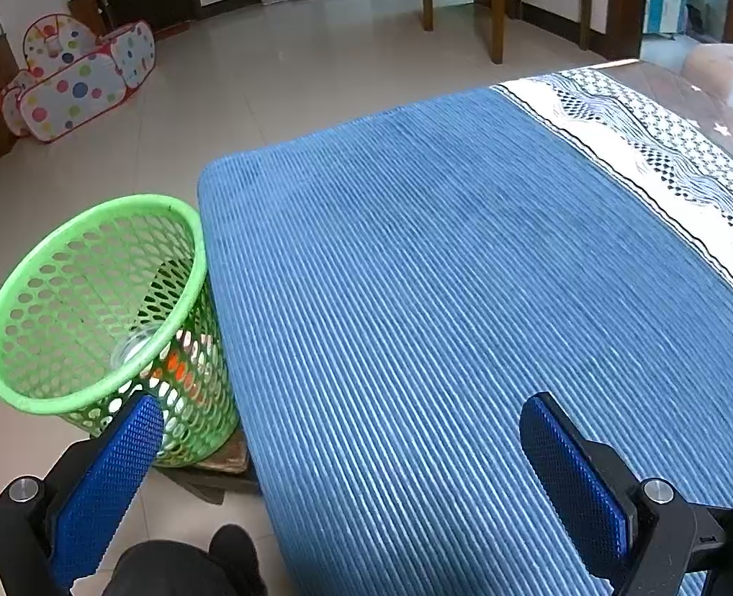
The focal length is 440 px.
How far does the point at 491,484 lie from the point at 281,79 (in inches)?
96.07

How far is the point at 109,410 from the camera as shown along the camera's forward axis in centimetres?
31.8

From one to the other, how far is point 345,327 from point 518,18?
10.960ft

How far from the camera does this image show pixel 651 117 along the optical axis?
378mm

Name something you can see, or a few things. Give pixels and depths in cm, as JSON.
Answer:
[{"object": "blue tabletop", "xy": [482, 274], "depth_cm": 28.4}]

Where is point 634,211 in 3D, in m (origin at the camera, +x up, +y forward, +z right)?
(0.065, 0.305, 0.217)

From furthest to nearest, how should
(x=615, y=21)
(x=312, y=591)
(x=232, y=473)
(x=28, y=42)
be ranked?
(x=28, y=42)
(x=615, y=21)
(x=232, y=473)
(x=312, y=591)

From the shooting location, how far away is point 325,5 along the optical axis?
10.774 feet

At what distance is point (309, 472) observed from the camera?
0.213m

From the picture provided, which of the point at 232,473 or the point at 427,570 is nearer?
the point at 427,570

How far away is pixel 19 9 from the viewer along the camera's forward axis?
2.163 meters

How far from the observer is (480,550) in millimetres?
178

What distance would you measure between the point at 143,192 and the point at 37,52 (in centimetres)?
252.7

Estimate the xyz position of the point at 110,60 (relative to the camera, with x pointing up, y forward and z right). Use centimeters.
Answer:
(146.6, 213.0, -158.6)

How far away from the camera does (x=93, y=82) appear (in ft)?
7.053

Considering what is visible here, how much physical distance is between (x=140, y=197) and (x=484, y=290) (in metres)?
0.372

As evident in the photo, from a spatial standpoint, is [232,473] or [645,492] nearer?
[645,492]

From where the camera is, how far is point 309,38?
2.646 metres
